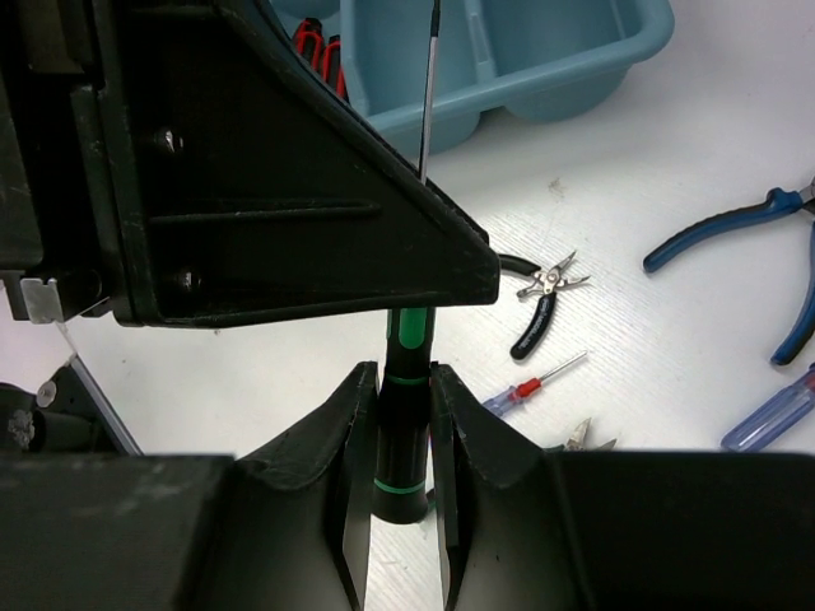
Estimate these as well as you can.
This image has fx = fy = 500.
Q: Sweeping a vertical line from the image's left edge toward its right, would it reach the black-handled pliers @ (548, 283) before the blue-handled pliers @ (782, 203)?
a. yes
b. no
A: a
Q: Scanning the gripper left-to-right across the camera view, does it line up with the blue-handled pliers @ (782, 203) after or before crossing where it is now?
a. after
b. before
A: a
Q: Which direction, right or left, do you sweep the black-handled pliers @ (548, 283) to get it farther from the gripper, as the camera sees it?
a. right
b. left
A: a
